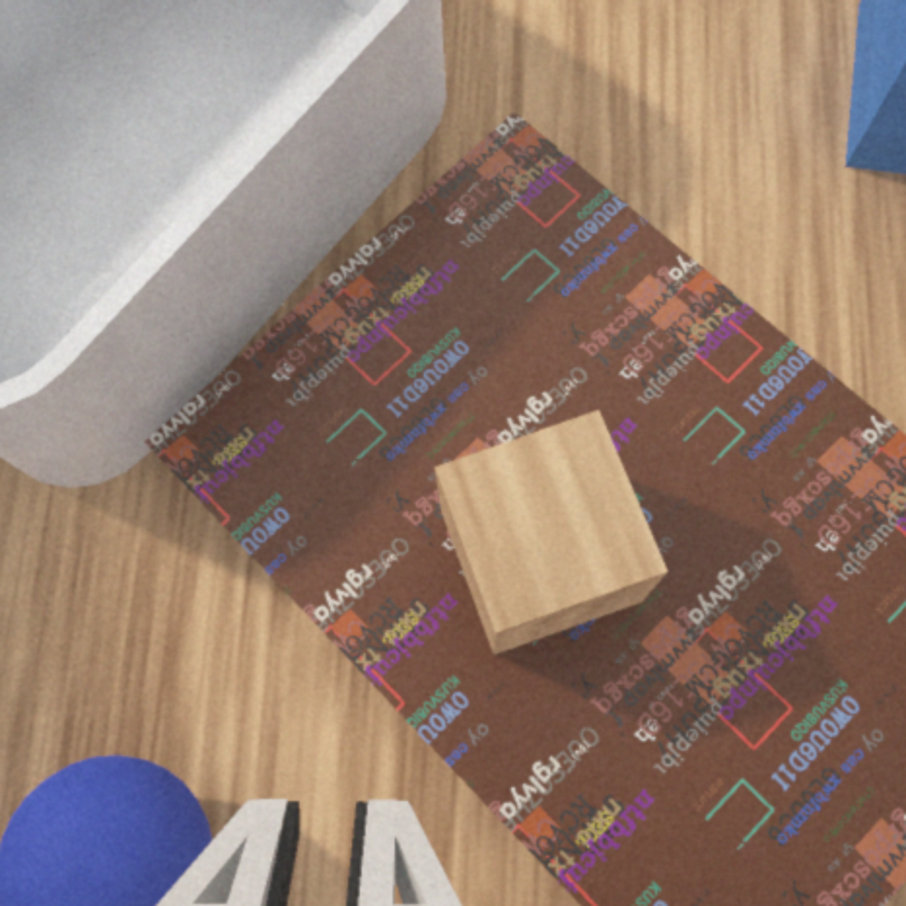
> After a 10 cm push forward along its pointing axis, is the end effector still shy of the cube located at [549, 531]?
(a) Yes (b) No
b
> After a 4 cm push forward along its pointing axis, is the end effector still shy of the ball?
(a) Yes (b) No
a
> After a 9 cm push forward along its pointing axis, is the end effector still shy of the bin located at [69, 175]?
(a) No (b) Yes
b
> After a 10 cm push forward along its pointing axis, is the end effector still shy of the point at [541, 290]?
(a) Yes (b) No
a
